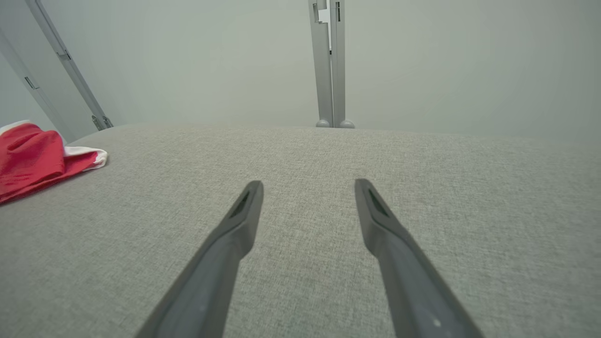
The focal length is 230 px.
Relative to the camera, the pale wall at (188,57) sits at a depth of 67.1 cm.
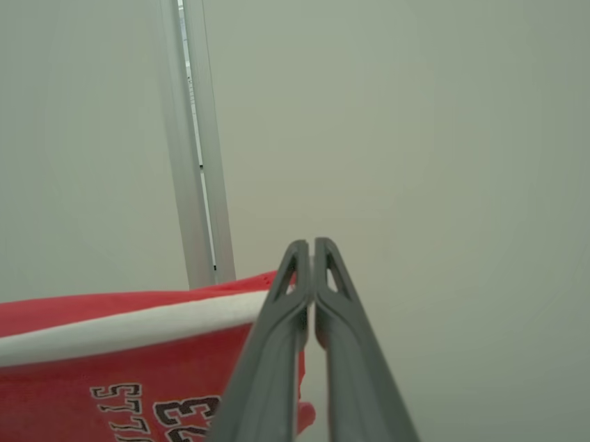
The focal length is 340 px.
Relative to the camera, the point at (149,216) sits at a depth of 53.1 cm.
